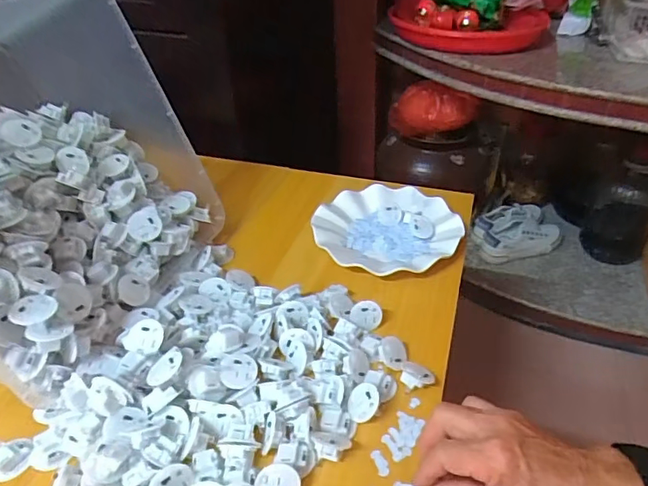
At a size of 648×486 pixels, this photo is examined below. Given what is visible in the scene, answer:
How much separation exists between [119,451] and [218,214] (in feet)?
1.017

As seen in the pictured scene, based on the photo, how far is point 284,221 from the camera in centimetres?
79.7

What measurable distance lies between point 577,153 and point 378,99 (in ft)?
1.896

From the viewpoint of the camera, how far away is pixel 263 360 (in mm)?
470

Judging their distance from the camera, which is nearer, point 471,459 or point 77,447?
point 471,459

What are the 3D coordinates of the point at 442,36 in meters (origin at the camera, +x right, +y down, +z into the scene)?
(0.240, -0.414, 0.956)

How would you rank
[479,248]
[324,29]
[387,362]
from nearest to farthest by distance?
1. [387,362]
2. [324,29]
3. [479,248]

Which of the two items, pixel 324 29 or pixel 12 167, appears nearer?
pixel 12 167

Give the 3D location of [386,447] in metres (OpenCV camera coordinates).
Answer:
(0.054, 0.169, 0.414)

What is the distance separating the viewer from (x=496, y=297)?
1.165m

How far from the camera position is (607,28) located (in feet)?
3.252

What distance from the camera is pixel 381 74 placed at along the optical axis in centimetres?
126.2

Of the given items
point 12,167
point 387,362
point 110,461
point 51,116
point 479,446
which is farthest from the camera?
point 51,116

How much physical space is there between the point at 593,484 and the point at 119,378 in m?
0.369

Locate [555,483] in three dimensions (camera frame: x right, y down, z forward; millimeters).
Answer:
(153, 158, 316)

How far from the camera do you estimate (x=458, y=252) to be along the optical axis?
59.1 cm

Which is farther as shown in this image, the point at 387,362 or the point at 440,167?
the point at 440,167

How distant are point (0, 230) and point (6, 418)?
16.4cm

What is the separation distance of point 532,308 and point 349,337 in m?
0.823

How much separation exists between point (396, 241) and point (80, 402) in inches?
14.48

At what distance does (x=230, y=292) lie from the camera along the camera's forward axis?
0.554 m

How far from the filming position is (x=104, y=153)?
0.593 meters

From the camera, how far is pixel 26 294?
17.48 inches
